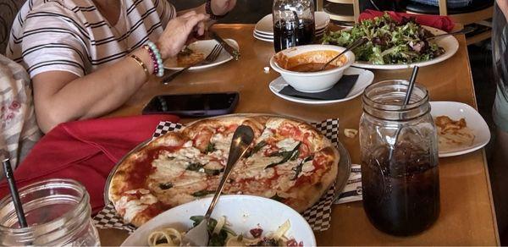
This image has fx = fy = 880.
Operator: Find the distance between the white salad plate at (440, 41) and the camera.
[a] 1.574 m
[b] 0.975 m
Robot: [a]
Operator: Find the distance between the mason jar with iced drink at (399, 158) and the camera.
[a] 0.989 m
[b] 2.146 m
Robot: [a]
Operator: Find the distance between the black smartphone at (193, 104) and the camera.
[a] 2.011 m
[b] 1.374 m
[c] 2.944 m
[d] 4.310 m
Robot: [b]
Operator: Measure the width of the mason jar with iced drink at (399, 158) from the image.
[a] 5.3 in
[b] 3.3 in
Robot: [b]
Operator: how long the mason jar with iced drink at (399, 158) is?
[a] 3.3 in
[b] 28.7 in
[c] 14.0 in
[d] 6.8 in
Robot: [d]
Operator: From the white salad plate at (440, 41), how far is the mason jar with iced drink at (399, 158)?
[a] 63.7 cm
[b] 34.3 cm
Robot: [a]
